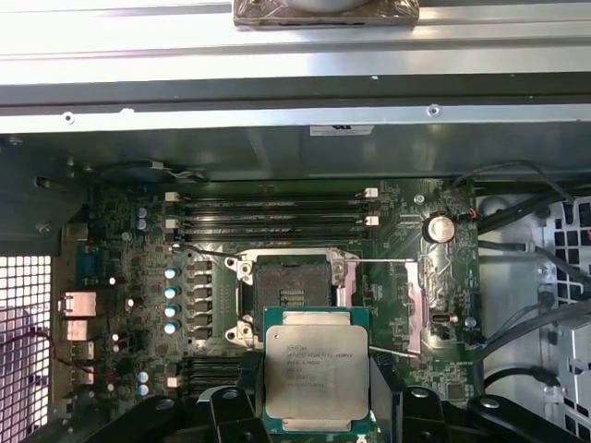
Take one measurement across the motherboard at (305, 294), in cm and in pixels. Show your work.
Real size: about 29.9 cm
Opposite edges: (69, 302), (478, 289)
Apparent size = sqrt((478 - 69)^2 + (302 - 289)^2) = 409 px
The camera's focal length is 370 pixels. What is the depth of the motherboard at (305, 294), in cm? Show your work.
Depth = focal length * real size / apparent size = 370 * 29.9 / 409 = 27.0 cm
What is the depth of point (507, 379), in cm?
28.5
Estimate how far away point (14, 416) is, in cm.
21.3
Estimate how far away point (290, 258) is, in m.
0.280
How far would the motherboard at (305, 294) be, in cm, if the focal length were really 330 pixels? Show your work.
Depth = focal length * real size / apparent size = 330 * 29.9 / 409 = 24.1 cm
